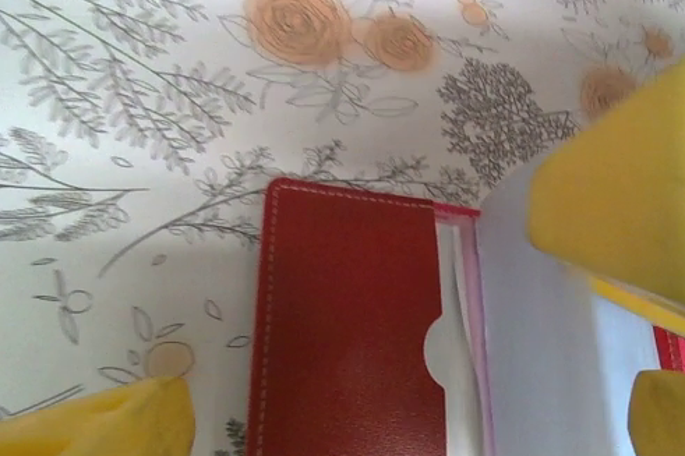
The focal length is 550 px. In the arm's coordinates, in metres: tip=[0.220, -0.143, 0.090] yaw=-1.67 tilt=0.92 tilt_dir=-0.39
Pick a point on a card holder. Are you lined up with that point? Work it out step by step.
Card holder: at (348, 353)
Going straight down, the gripper lands at: (325, 412)
Error right in the image ~ 0.005 m
Error up in the image ~ 0.016 m
Image right, in the arm's axes = (cos(yaw), sin(yaw)) = (cos(-1.67), sin(-1.67)) = (-0.099, -0.995)
Image up, in the arm's axes = (-sin(yaw), cos(yaw)) = (0.995, -0.099)
Move = error right * image right + error up * image up = 0.005 * (-0.099, -0.995) + 0.016 * (0.995, -0.099) = (0.015, -0.007) m
Goal = tip + move = (0.220, -0.143) + (0.015, -0.007) = (0.235, -0.150) m
Length of the move = sqrt(0.015**2 + (-0.007)**2) = 0.017 m
Lined up (within 0.02 m)? 0.017 < 0.02, so yes
